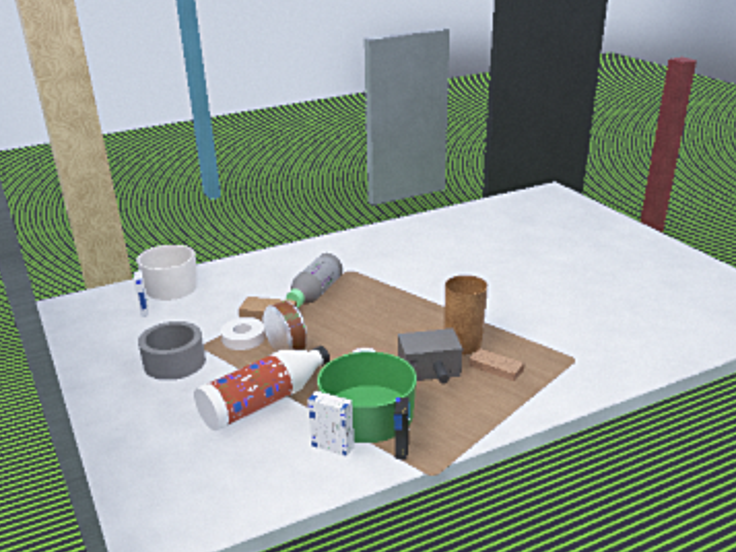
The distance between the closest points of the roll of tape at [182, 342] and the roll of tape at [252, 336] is 37 mm.
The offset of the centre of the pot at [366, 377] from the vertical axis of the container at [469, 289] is 235 mm.
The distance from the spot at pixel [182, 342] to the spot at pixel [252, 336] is 113 mm.
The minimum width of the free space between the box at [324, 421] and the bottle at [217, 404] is 87 mm.
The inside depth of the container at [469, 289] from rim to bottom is 105 mm.
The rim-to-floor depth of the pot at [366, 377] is 57 mm.
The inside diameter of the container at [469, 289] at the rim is 63 mm.
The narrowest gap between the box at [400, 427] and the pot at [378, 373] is 8 mm.
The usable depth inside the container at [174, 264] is 61 mm.
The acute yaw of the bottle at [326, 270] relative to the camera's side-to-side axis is 66°.
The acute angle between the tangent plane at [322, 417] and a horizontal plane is 90°.
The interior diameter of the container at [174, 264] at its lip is 95 mm.
